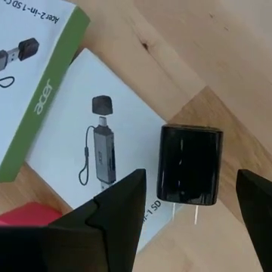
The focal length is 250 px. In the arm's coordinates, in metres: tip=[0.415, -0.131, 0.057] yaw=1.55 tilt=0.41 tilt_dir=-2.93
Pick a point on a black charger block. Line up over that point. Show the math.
Black charger block: pixel (189, 165)
Going straight down, the gripper lands at: (193, 177)
Gap right in the picture ~ -0.002 m
Gap up in the picture ~ 0.007 m
Picture right, in the arm's axes = (cos(yaw), sin(yaw)) = (cos(1.55), sin(1.55)) = (0.021, 1.000)
Picture up, in the arm's axes = (-sin(yaw), cos(yaw)) = (-1.000, 0.021)
Move = gap right * picture right + gap up * picture up = -0.002 * (0.021, 1.000) + 0.007 * (-1.000, 0.021) = (-0.007, -0.002) m
Goal = tip + move = (0.415, -0.131) + (-0.007, -0.002) = (0.408, -0.133) m
Length of the move = sqrt((-0.007)**2 + (-0.002)**2) = 0.007 m
Lined up already (within 0.02 m)? 0.007 < 0.02, so yes
